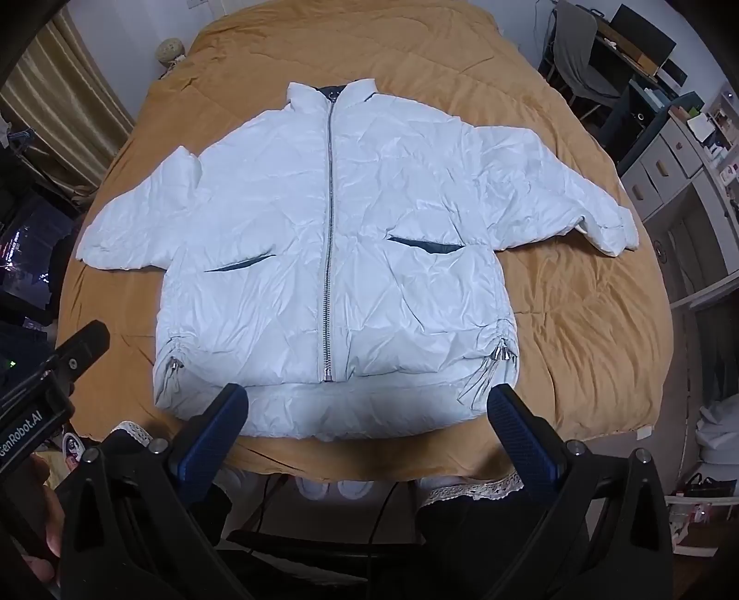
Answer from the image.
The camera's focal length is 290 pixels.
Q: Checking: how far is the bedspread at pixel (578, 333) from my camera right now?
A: Approximately 38.7 cm.
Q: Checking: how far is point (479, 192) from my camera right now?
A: Approximately 47.6 cm.
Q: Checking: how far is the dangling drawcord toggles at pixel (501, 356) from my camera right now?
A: Approximately 33.6 cm.
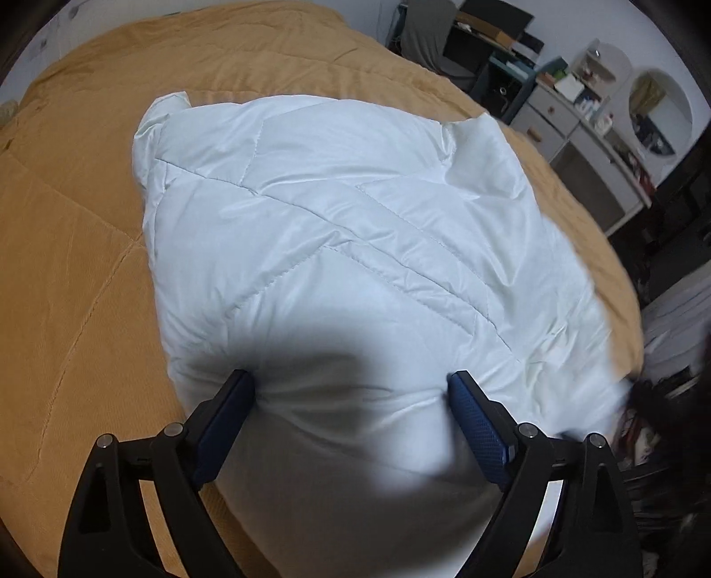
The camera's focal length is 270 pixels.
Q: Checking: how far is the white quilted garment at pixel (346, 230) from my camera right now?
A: Approximately 13.1 cm.
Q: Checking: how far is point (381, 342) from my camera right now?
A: Approximately 10.7 cm.
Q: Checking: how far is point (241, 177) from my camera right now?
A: Approximately 13.5 cm.
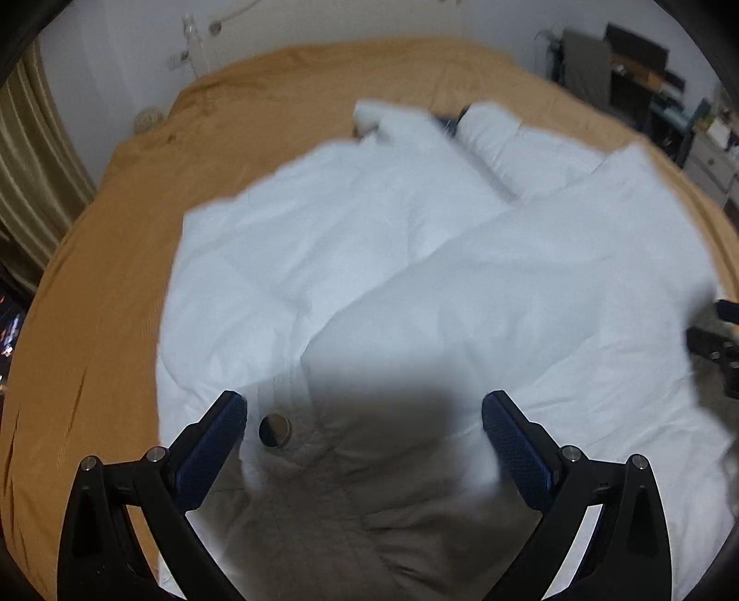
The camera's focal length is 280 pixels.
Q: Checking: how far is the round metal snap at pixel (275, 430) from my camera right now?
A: Approximately 11.8 cm.
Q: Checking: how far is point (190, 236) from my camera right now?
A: Approximately 18.8 cm.
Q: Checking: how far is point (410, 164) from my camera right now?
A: Approximately 21.7 cm.
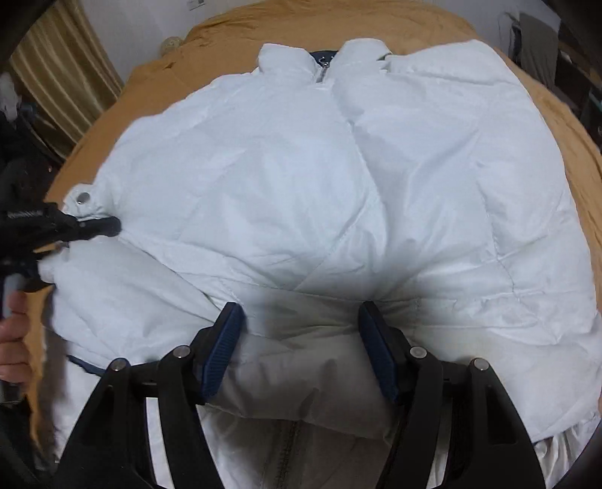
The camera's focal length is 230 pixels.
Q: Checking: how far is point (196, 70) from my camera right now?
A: Approximately 48.4 cm.
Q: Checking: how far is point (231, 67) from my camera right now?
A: Approximately 42.7 cm.
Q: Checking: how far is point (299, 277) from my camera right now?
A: Approximately 12.0 cm.
